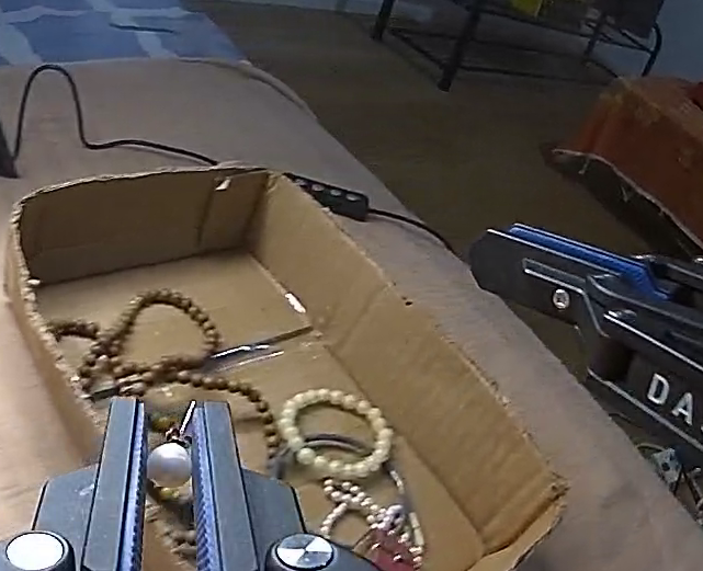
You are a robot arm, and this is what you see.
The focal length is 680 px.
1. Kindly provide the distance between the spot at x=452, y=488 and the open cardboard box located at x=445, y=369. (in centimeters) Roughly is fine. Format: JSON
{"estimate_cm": 6}
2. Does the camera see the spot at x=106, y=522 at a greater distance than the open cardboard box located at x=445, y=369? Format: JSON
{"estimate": false}
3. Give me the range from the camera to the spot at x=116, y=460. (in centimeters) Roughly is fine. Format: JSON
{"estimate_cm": 10}
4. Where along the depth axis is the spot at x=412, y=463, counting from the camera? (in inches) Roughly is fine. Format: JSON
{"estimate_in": 14}
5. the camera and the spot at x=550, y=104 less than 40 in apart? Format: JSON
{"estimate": false}
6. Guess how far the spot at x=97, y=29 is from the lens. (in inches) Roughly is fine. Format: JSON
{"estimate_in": 26}
